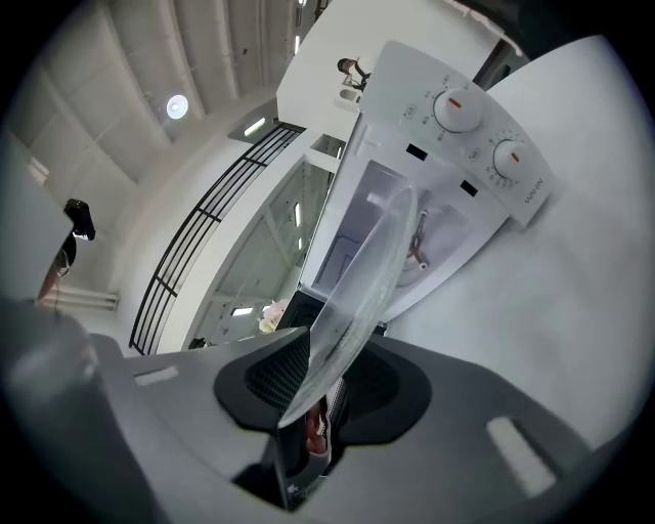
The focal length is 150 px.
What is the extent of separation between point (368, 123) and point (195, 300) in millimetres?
2773

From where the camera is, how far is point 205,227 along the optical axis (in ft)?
7.490

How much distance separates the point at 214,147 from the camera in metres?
2.605

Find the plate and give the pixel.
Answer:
(370, 281)

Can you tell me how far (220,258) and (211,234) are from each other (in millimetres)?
596

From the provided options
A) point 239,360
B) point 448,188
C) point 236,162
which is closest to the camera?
point 239,360

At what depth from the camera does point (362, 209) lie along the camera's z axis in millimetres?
442

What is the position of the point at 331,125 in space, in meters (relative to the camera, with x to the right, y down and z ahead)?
(0.068, -2.744, 2.612)

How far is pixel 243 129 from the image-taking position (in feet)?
9.620

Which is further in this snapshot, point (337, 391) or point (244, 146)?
point (244, 146)

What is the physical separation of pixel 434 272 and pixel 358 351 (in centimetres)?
21.8

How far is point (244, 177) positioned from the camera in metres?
2.608

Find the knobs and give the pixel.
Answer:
(456,110)

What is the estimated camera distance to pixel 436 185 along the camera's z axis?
0.474ft

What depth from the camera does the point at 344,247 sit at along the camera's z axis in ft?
1.610

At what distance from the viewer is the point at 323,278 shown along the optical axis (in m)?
0.365

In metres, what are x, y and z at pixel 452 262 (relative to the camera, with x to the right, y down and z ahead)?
(0.193, 0.006, 0.201)

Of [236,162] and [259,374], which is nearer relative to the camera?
[259,374]

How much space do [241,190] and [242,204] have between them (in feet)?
1.590
